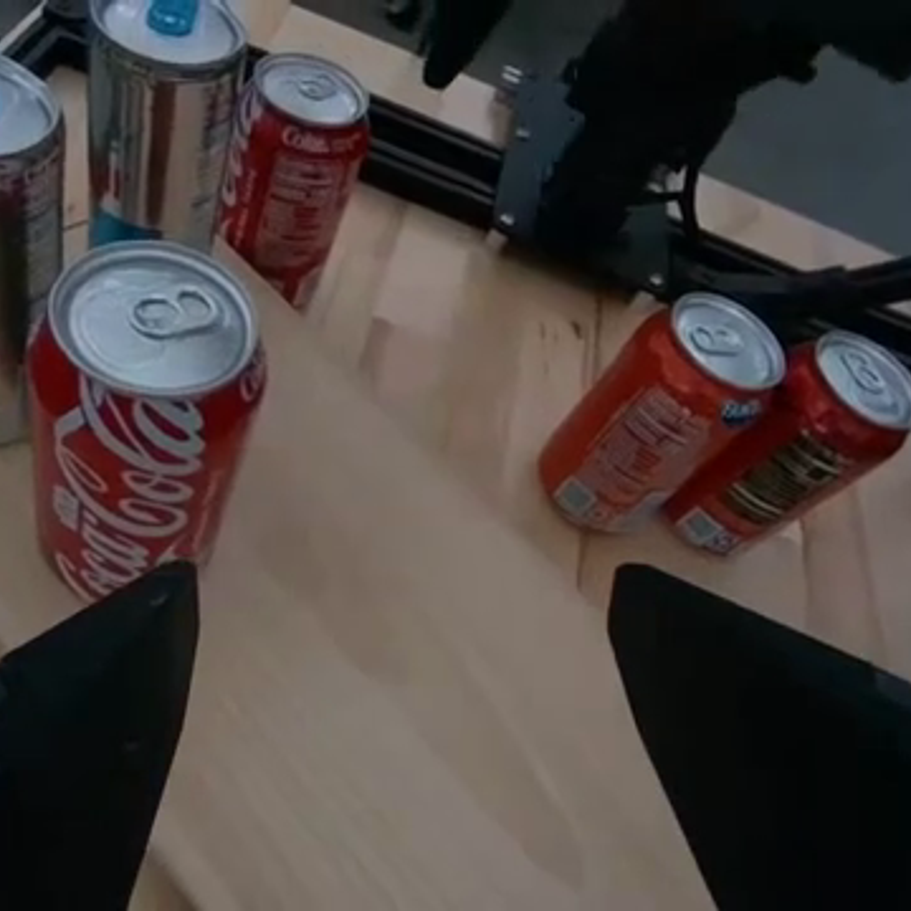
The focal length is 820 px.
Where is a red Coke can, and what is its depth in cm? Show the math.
Pixel: (833, 428)
Edge pixels: (720, 553), (885, 351)
Apparent size = √((885 − 720)² + (553 − 351)²) = 261 px
True size ≈ 12.3 cm
Depth = focal length × true size ÷ apparent size = 820 × 12.3 ÷ 261 = 38.6 cm
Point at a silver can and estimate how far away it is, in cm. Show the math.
Pixel: (165, 41)
Edge pixels: (89, 125), (231, 125)
Apparent size = 231 − 89 = 142 px
True size ≈ 5.1 cm
Depth = focal length × true size ÷ apparent size = 820 × 5.1 ÷ 142 = 29.5 cm
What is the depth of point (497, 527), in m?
0.37
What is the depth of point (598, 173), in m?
0.50
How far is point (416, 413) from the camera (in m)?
0.44
